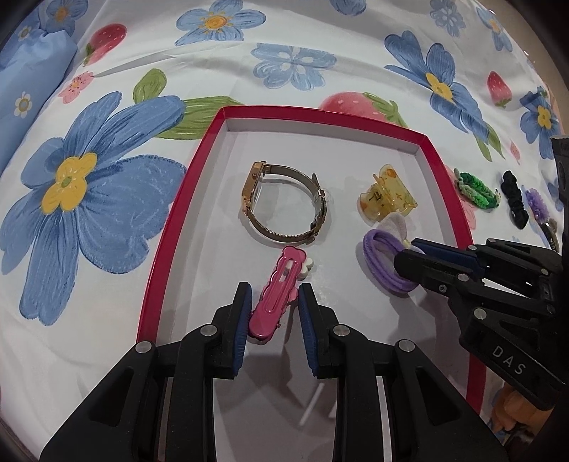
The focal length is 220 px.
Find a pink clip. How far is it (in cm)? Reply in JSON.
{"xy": [281, 291], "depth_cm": 11.8}
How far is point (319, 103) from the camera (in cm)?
21.6
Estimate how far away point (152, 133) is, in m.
0.17
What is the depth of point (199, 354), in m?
0.06
